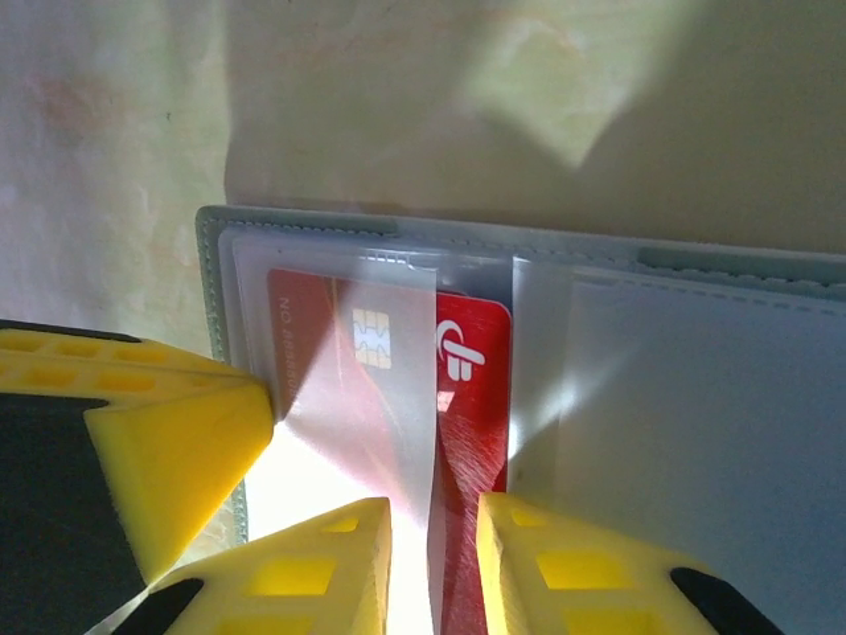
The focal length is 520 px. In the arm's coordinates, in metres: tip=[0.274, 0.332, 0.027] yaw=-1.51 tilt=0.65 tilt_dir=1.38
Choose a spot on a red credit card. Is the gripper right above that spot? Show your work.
Red credit card: pixel (473, 327)
Spot straight below the gripper: (445, 511)
Gap right in the picture ≈ 0.006 m
Gap up in the picture ≈ 0.037 m
Picture right, in the arm's axes = (cos(yaw), sin(yaw)) = (cos(-1.51), sin(-1.51)) = (0.061, -0.998)
Picture up, in the arm's axes = (-sin(yaw), cos(yaw)) = (0.998, 0.061)
Move = gap right · picture right + gap up · picture up = 0.006 · (0.061, -0.998) + 0.037 · (0.998, 0.061) = (0.037, -0.004) m
Target = tip + move = (0.274, 0.332) + (0.037, -0.004) = (0.311, 0.328) m
Distance to move = √(0.037² + (-0.004)²) = 0.037 m
Lined up (within 0.02 m)? 0.037 ≥ 0.02, so no
